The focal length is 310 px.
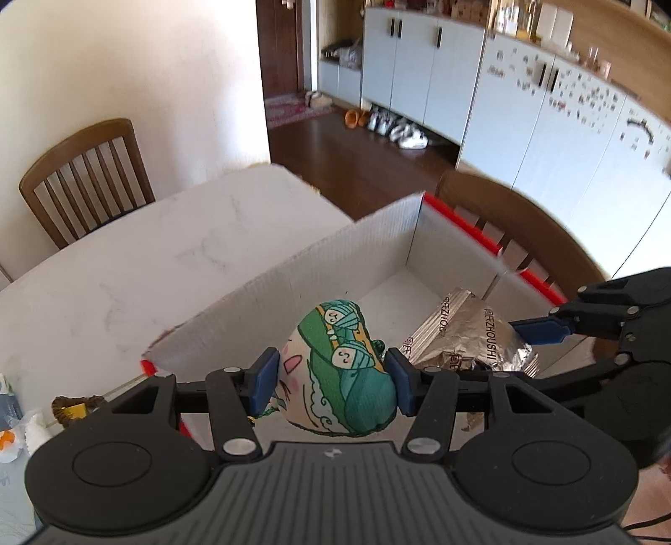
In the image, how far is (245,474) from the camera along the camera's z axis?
51 millimetres

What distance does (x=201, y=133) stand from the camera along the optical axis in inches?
40.47

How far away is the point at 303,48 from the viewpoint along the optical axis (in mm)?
2317

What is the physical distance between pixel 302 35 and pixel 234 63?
1948 millimetres

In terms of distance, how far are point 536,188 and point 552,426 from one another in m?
1.86

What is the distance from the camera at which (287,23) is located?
2.10 m

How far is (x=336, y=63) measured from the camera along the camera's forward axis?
7.290 feet

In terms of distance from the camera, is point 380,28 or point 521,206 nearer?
point 521,206

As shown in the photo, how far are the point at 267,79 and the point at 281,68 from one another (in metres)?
0.17

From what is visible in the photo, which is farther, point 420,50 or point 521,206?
point 420,50

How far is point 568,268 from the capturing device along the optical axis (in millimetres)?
376

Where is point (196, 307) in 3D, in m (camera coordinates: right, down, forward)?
(-0.154, 0.031, 0.333)

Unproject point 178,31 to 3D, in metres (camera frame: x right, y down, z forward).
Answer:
(-0.505, -0.815, 0.690)

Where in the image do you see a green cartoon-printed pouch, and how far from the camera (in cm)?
[348, 373], 12.0 cm

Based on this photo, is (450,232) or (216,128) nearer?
(450,232)

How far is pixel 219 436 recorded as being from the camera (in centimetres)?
6.4

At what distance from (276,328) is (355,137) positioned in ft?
7.17

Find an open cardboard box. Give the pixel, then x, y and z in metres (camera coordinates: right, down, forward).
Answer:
[293, 268], at (-0.029, -0.009, 0.235)

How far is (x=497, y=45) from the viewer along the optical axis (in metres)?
1.14
